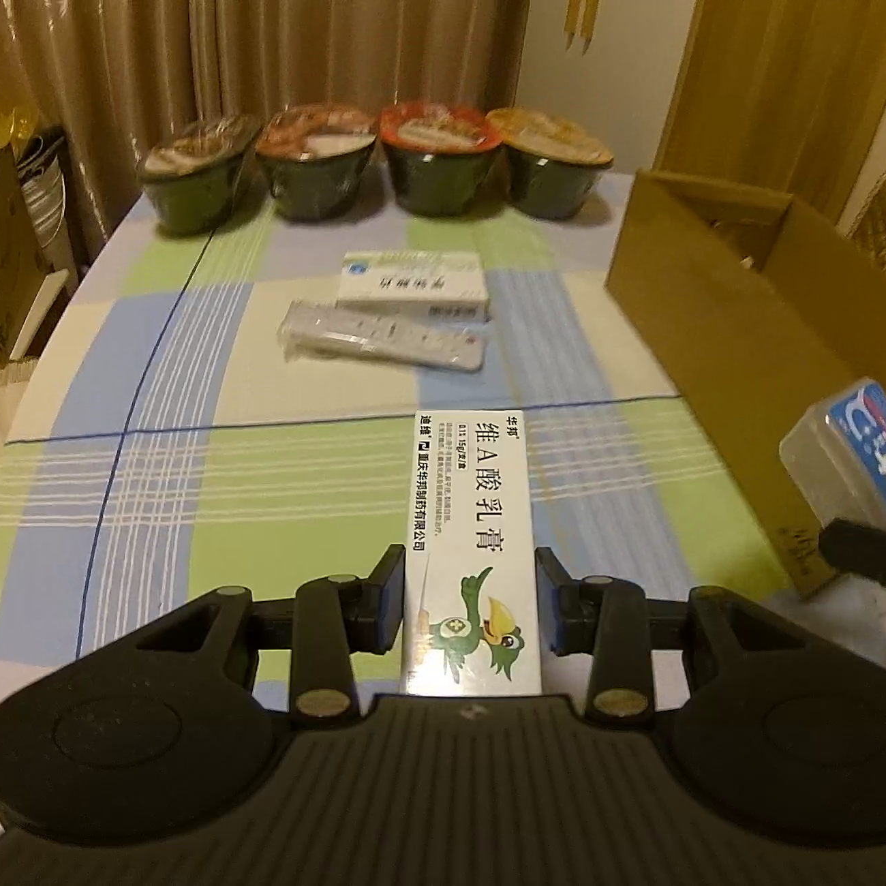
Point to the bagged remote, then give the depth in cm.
<381, 334>, 36.9 cm
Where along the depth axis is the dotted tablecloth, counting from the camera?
dotted tablecloth not visible
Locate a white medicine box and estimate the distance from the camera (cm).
<414, 287>, 39.7 cm
